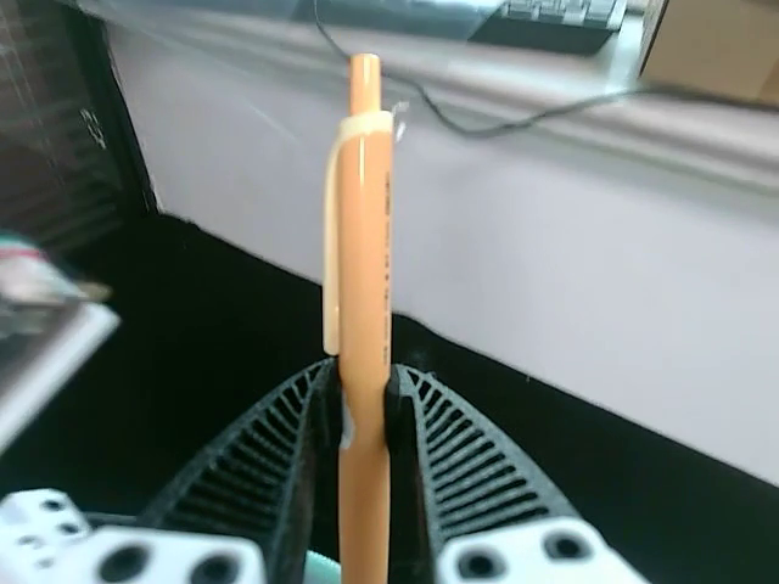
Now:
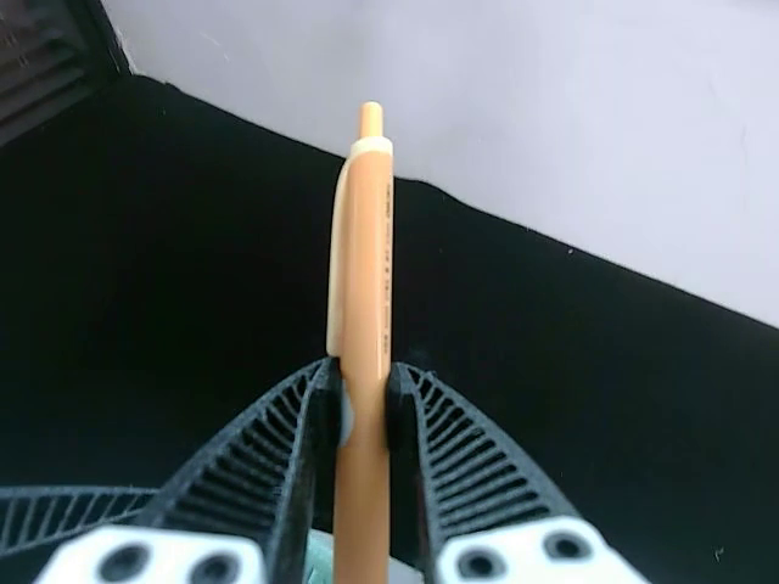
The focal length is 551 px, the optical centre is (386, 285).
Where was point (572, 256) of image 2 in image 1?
[536, 388]
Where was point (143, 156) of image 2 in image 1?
[160, 281]
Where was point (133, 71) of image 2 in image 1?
[160, 210]
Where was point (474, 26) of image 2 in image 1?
[452, 200]
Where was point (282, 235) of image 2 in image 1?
[280, 357]
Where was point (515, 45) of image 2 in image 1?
[484, 216]
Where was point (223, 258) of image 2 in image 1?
[224, 376]
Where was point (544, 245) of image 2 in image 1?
[512, 377]
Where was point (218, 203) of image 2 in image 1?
[224, 326]
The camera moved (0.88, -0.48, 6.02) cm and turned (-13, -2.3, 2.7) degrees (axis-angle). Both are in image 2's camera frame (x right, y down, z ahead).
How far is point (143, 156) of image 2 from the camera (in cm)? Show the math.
In image 1: (160, 281)
Lens distortion: small
With the camera's turn undone = (160, 281) rotated by (13, 2.3, -2.7) degrees = (177, 165)
Parallax in x = 177 − 143 = 34 px
Pixels from centre = 177 − 386 = -209 px
Depth = (focal length × move right − pixels from centre × move ahead) / parallax = (551 × 0.88 − (-209) × 6.02) / 34 = (484.88 − (-1258.18)) / 34 = 1743.06 / 34 = 51.3 cm
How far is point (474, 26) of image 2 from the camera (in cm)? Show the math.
In image 1: (452, 200)
Lens distortion: small
With the camera's turn undone = (452, 200) rotated by (13, 2.3, -2.7) degrees = (472, 60)
Parallax in y = 60 − 26 = 34 px
Pixels from centre = 60 − 285 = -225 px
Depth = (focal length × move down − pixels from centre × move ahead) / parallax = (551 × (-0.48) − (-225) × 6.02) / 34 = (-264.48 − (-1354.5)) / 34 = 1090.02 / 34 = 32.1 cm
